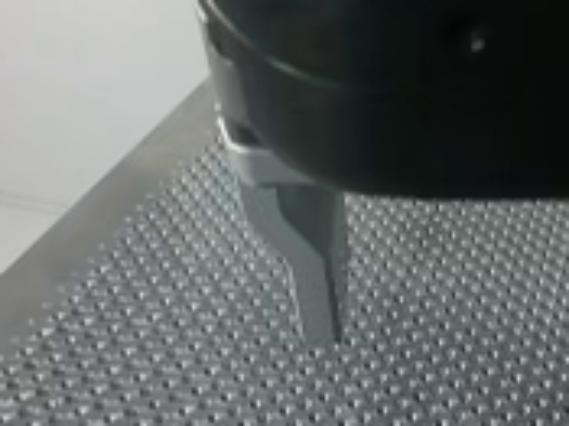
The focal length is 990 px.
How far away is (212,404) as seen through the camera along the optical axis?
64.7cm

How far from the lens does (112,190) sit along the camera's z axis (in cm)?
86.7

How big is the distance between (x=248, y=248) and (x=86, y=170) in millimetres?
1271

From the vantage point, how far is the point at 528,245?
802mm

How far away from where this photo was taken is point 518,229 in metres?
0.82

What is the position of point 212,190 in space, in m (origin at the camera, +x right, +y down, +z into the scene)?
(-0.060, -0.019, 0.869)

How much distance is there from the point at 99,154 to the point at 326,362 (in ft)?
4.47

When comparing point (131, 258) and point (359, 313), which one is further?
point (131, 258)

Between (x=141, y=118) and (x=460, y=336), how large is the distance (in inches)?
50.35

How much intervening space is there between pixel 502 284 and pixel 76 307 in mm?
315

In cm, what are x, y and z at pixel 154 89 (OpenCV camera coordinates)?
(-22.7, -21.9, 184.5)

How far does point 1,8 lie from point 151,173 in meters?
1.09

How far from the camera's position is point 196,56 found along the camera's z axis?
5.828 feet

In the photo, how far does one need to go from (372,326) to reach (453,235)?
143 mm

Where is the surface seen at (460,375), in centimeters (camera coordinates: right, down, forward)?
(11.9, 11.2, 66.6)

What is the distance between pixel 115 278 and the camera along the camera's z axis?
2.502ft

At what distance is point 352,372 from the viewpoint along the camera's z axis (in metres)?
0.67

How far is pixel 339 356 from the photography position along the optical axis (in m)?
0.69

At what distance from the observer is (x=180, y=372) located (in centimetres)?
67.3
